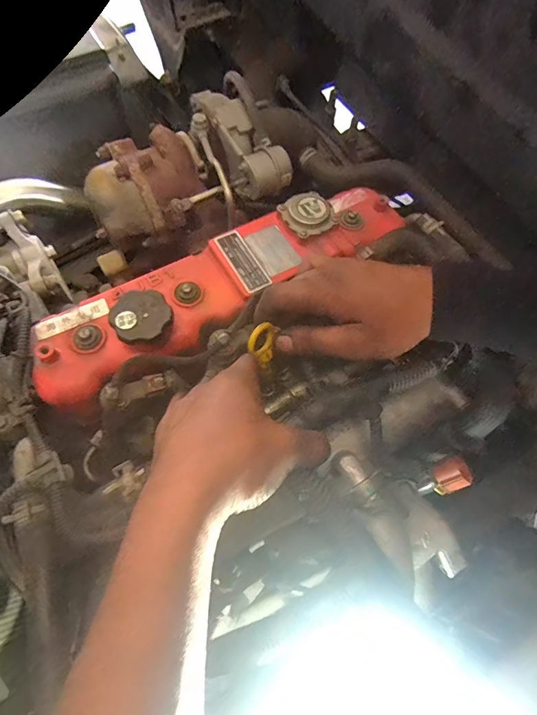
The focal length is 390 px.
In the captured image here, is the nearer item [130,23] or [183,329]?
[183,329]

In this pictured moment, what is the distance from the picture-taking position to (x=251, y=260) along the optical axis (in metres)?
0.413

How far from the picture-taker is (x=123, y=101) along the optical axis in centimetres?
61.9

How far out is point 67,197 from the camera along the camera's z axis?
0.580 meters

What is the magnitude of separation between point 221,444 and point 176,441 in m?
0.030

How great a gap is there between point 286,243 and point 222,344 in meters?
0.142

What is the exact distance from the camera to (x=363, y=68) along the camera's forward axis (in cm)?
72.1

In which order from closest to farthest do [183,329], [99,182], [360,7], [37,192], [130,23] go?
[183,329] < [99,182] < [37,192] < [360,7] < [130,23]

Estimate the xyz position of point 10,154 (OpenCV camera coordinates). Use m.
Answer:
(-0.396, -0.313, 0.601)

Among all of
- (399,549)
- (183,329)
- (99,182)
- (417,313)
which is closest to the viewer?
(417,313)

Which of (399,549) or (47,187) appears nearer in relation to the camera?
(399,549)

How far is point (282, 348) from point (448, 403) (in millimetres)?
175

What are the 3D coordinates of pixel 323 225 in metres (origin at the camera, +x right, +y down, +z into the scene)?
(0.058, -0.141, 0.418)

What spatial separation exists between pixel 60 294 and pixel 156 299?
0.721 feet

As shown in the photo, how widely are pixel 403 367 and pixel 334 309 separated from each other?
0.290 feet

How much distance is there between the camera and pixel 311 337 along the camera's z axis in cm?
31.3

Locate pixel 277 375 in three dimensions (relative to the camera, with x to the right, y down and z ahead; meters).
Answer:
(0.008, 0.017, 0.363)

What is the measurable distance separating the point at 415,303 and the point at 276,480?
0.167m

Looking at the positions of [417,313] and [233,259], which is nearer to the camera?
[417,313]

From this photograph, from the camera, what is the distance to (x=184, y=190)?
48.2 centimetres

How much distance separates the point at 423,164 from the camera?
747mm

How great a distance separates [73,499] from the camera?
0.307m

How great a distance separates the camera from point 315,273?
31.0 centimetres
